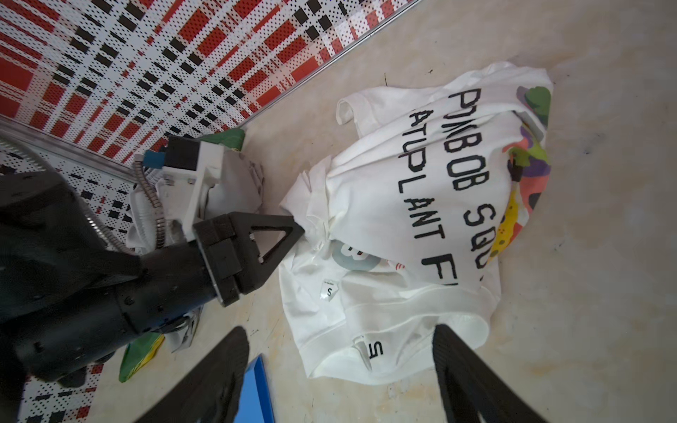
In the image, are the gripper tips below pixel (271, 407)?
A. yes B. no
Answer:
B. no
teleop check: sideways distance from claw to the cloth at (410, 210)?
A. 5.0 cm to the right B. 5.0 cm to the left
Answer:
A. 5.0 cm to the right
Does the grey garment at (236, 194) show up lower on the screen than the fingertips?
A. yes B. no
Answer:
B. no
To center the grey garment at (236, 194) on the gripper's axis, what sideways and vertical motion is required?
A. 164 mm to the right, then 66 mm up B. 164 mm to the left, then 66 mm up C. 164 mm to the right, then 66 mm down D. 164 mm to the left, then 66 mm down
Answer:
D. 164 mm to the left, then 66 mm down
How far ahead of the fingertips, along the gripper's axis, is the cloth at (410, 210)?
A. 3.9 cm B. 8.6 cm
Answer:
B. 8.6 cm
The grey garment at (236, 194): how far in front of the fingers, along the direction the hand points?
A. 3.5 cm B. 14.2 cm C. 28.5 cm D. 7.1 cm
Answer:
C. 28.5 cm
